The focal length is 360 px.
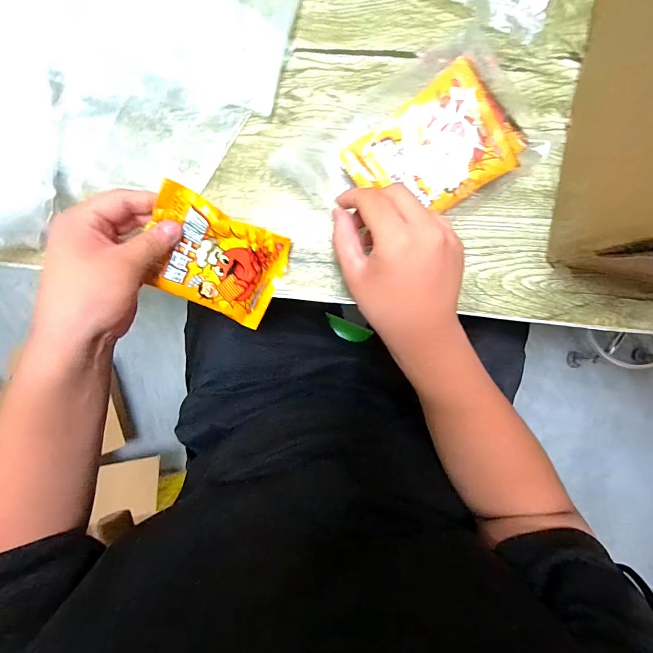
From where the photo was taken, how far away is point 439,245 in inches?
9.45

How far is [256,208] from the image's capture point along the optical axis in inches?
13.28

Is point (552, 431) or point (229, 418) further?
point (552, 431)

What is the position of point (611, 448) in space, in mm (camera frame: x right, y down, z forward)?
(872, 374, 1094)

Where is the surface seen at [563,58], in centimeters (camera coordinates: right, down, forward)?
(21.3, -24.1, 32.2)

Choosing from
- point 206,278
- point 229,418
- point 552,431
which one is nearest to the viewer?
point 206,278

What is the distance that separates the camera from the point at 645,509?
1.081m

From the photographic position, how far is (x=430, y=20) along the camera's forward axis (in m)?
0.321

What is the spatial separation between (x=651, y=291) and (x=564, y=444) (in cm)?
99.4

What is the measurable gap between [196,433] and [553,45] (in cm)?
53.1

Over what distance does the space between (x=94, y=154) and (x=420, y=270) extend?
32.4 centimetres

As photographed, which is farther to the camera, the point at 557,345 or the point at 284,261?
the point at 557,345

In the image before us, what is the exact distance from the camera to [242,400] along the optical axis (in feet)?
1.480

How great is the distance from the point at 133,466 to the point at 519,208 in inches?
37.99

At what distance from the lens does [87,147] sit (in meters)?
0.336

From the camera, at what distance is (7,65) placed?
34.9 cm

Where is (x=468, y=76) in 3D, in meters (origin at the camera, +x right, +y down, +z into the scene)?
(0.115, -0.202, 0.288)

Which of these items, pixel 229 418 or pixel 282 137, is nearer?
pixel 282 137

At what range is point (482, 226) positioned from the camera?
1.079ft

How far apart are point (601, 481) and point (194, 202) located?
1381 millimetres

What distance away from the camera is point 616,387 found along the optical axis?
105.6 cm

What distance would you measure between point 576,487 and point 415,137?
126.6 centimetres

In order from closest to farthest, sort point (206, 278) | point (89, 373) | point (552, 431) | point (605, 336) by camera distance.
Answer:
1. point (89, 373)
2. point (206, 278)
3. point (605, 336)
4. point (552, 431)
